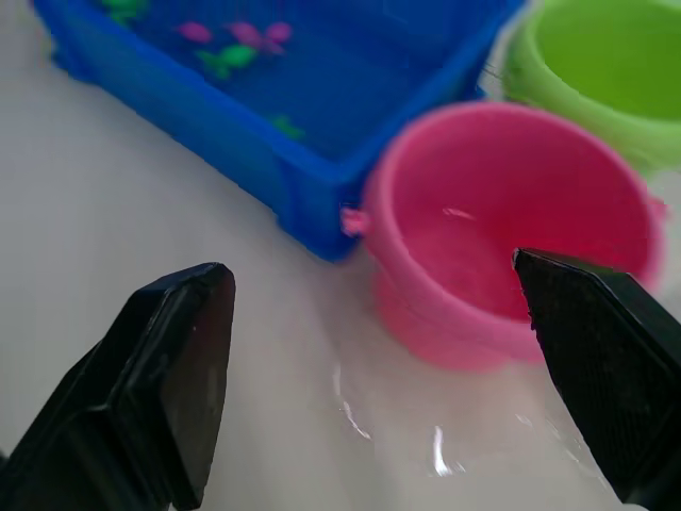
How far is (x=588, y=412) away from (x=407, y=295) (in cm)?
9.2

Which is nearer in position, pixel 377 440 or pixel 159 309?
pixel 159 309

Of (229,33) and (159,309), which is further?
(229,33)

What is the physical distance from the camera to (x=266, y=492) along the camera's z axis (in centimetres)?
19.3

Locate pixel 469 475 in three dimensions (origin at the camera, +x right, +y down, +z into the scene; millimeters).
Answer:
(61, 106, 197)

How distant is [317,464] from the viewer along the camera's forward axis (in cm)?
19.9

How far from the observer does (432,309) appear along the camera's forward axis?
0.15 metres

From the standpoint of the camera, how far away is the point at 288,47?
31.9 cm

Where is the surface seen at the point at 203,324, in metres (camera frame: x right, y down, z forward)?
(-0.024, 0.013, 0.072)

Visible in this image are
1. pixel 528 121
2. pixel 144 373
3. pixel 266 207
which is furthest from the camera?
pixel 266 207

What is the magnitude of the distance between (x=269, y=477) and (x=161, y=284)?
15.7cm

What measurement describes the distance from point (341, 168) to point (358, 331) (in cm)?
9.4

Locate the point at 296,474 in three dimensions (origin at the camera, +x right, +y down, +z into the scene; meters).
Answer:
(-0.021, 0.106, 0.197)

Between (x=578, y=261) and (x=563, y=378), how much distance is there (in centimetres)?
2.3

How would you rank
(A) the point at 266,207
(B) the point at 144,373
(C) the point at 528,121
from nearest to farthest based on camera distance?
(B) the point at 144,373 < (C) the point at 528,121 < (A) the point at 266,207

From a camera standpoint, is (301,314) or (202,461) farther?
(301,314)

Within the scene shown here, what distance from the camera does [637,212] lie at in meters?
0.17

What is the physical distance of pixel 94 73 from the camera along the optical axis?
0.30 meters

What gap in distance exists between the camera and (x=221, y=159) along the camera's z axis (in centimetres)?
26.3

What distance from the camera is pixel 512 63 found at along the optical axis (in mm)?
239

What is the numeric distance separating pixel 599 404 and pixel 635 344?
0.01 metres

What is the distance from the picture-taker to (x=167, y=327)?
0.06 m
